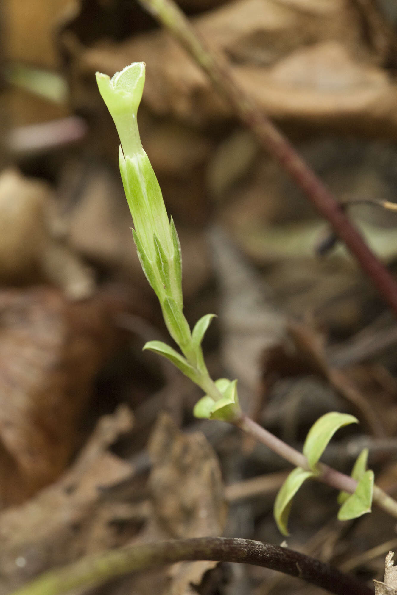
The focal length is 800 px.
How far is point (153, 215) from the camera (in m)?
0.081
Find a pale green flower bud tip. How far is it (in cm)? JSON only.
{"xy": [124, 102], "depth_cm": 7.7}
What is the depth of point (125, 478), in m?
0.128
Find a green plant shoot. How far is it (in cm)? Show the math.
Position in the image: (171, 297)
Edge pixels: (96, 72), (339, 515)
Size in the image = √((339 − 96)² + (515 − 72)²) = 505 px
True size ≈ 5.3 cm
Depth = focal length × true size ÷ size in the image = 800 × 5.3 ÷ 505 = 8.4 cm
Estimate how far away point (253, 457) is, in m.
0.129
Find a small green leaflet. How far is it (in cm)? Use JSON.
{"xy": [288, 496], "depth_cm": 8.9}
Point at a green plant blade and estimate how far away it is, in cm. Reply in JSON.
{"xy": [177, 262], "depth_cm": 8.4}
